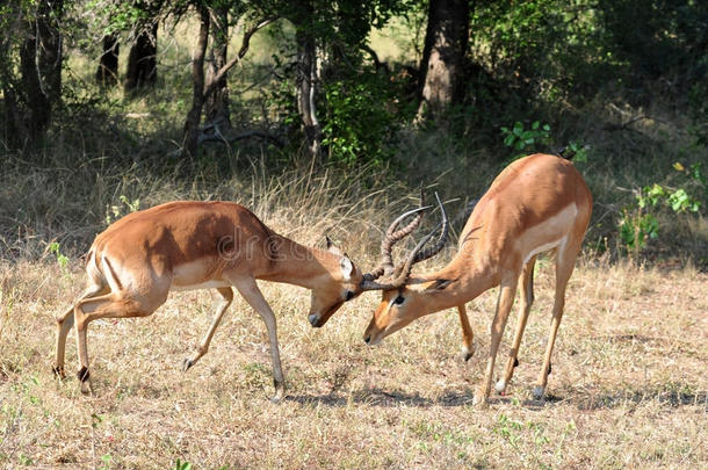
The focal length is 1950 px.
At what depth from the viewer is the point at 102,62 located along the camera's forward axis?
27.0m

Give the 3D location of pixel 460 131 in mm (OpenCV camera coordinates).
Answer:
(1303, -1267, 23953)

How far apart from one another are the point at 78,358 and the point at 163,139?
9218mm

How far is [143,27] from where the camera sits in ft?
59.7

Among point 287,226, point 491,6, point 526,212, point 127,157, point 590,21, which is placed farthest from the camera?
point 590,21

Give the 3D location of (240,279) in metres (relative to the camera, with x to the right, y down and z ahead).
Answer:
(-0.66, 0.26, 11.45)

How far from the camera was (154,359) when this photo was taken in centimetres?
1241

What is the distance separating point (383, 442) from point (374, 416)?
85cm

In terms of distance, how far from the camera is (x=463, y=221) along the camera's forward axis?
61.9 feet

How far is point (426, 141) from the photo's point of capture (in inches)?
880

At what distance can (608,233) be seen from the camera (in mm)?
19922

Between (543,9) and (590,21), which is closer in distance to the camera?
(543,9)

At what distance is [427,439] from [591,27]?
19.3 meters

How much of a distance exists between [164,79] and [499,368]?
14.3m

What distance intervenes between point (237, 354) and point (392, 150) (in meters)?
6.81

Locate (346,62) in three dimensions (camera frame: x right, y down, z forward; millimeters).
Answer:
(-72, -1661, 18750)

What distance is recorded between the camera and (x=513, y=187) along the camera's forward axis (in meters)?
12.2

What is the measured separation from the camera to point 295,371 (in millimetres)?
12375

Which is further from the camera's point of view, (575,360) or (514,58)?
(514,58)

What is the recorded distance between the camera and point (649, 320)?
15.6 metres

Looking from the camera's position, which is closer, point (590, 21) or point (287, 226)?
point (287, 226)

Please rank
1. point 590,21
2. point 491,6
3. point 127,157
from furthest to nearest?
point 590,21 → point 491,6 → point 127,157

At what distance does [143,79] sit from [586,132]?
6.23m
